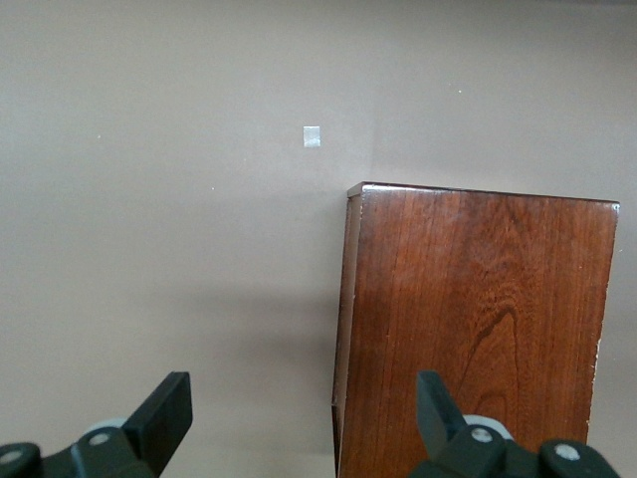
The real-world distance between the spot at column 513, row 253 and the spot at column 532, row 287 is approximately 4.1 centimetres.
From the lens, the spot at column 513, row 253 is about 37.9 centimetres away.
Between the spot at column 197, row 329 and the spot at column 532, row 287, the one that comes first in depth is the spot at column 532, row 287.
